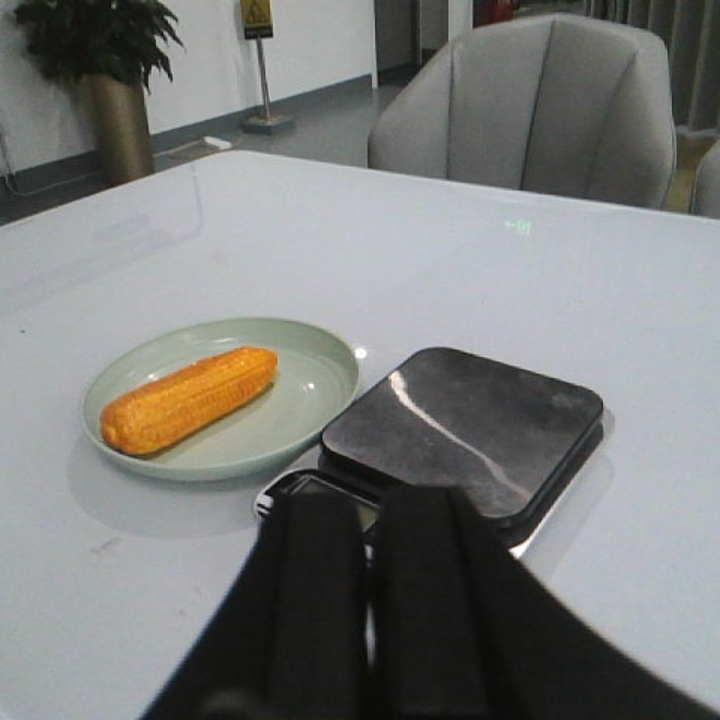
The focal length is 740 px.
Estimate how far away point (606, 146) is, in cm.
110.1
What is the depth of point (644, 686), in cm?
6.8
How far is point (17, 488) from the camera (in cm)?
48.5
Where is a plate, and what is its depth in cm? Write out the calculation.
Location: (257, 438)
Opposite edges: (83, 427), (359, 372)
Span in pixels = sqrt((359 - 83)^2 + (427 - 372)^2) = 281 px
True span ≈ 19.2 cm
Distance from the camera = focal length * true span / span in pixels = 740 * 19.2 / 281 = 50.6 cm
